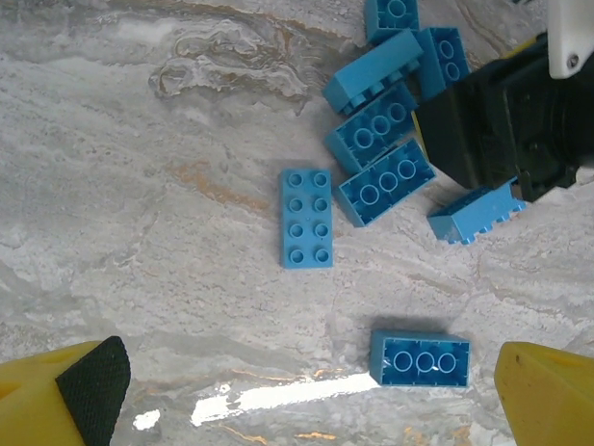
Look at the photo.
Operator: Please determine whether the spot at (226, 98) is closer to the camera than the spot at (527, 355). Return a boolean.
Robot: false
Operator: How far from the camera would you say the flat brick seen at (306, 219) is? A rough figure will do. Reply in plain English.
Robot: The flat brick seen at (306, 219) sits about 241 millimeters away.
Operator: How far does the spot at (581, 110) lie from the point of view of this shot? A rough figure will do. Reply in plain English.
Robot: Its depth is about 151 millimeters.
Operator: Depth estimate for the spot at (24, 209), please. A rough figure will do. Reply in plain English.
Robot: About 230 millimeters from the camera.
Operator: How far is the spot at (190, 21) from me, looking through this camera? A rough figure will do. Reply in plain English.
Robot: 253 millimeters.
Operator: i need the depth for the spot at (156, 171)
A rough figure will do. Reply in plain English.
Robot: Around 245 millimeters.
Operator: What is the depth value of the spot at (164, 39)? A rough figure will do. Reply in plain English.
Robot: The spot at (164, 39) sits about 250 millimeters away.
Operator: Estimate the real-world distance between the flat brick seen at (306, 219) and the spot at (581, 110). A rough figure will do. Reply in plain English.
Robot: roughly 149 millimeters
